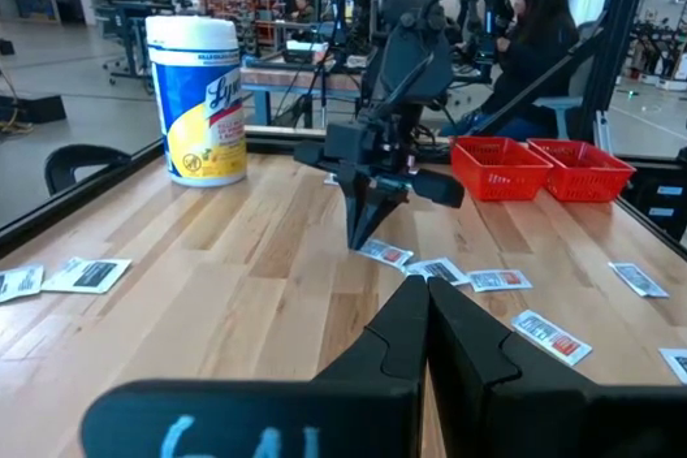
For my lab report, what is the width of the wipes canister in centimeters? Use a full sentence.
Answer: Measured across, the wipes canister comes to 10.5 cm.
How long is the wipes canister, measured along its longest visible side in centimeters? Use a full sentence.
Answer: Along its longest axis, the wipes canister measures 20.8 cm.
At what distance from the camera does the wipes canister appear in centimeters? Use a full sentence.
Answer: The wipes canister has a depth from the camera of 50.1 cm.
